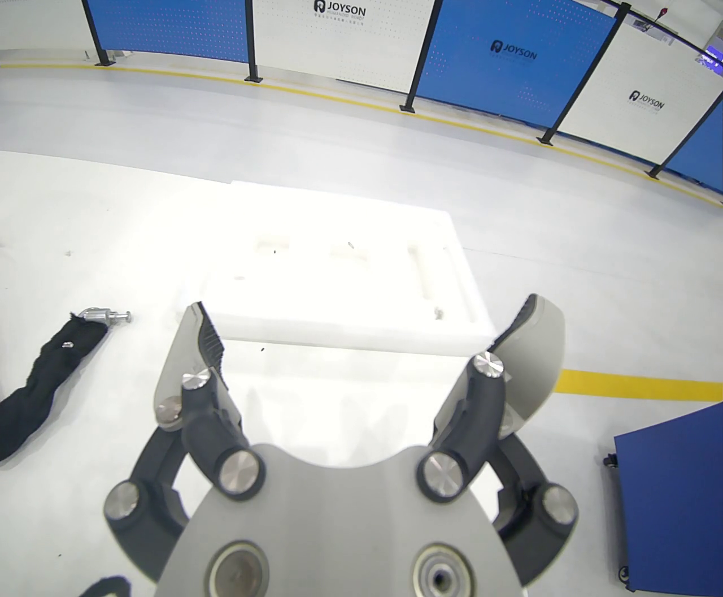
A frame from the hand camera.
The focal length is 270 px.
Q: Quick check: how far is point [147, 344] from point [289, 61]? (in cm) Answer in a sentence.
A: Measured point to point, point [147, 344] and point [289, 61] are 283.9 cm apart.
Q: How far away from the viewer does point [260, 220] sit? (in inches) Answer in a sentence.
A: The range from the camera to point [260, 220] is 12.4 in.
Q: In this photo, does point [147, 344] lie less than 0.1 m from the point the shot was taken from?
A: No
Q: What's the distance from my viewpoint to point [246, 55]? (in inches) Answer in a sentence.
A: Looking through the camera, point [246, 55] is about 88.9 in away.
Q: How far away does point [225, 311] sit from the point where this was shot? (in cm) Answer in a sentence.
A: Looking through the camera, point [225, 311] is about 22.9 cm away.
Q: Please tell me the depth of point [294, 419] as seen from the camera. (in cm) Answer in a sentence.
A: Point [294, 419] lies at roughly 22.3 cm from the camera.
